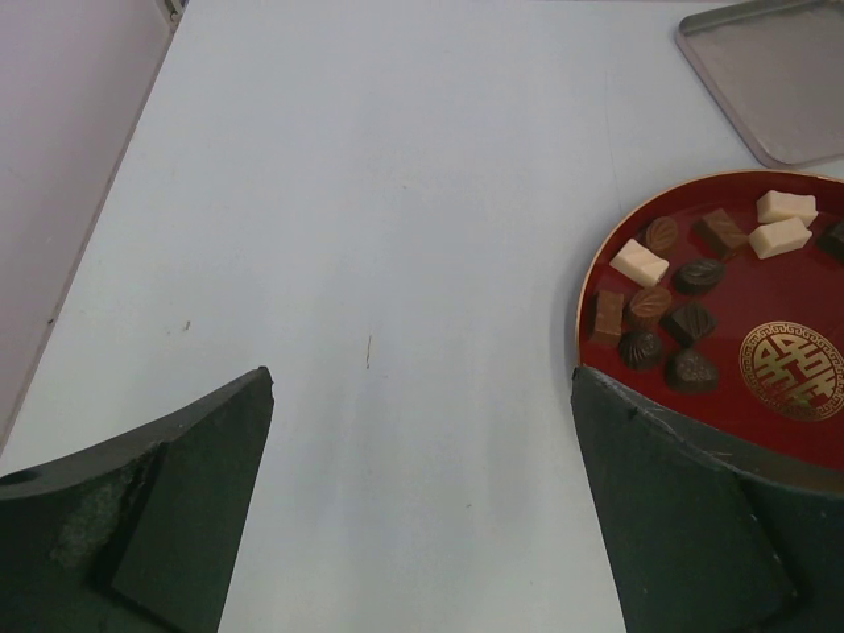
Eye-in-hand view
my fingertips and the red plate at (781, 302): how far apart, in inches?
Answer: approx. 13.2 inches
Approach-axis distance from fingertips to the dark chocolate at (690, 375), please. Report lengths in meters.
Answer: approx. 0.102 meters
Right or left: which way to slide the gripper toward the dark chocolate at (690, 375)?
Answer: right
